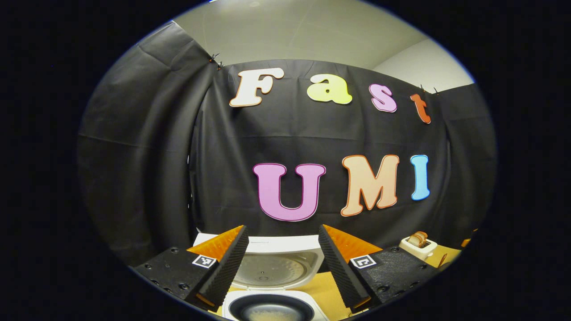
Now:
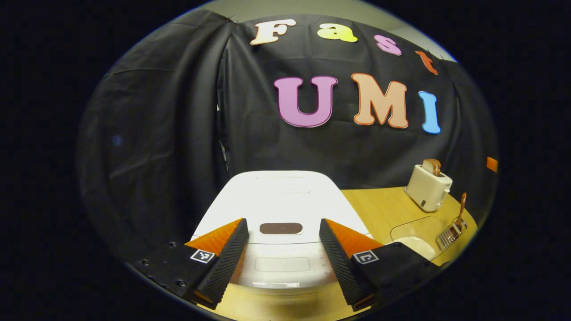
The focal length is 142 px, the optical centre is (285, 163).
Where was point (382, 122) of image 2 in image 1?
[370, 207]
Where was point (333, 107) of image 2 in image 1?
[319, 201]
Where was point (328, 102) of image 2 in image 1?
[313, 196]
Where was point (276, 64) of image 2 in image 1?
[257, 142]
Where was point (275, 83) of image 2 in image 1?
[255, 169]
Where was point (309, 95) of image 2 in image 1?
[293, 186]
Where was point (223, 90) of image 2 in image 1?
[196, 173]
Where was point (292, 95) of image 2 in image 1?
[274, 187]
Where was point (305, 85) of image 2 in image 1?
[289, 175]
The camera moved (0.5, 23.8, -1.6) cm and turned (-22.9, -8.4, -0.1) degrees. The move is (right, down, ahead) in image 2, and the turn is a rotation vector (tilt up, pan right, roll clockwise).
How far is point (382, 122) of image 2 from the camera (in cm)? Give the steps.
Same point in image 1: (370, 207)
Lens distortion: too large to triangulate
Depth by eye ~ 54.5 cm
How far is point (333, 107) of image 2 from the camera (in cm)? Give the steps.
Same point in image 1: (319, 201)
Lens distortion: too large to triangulate
Depth by eye ~ 57.8 cm
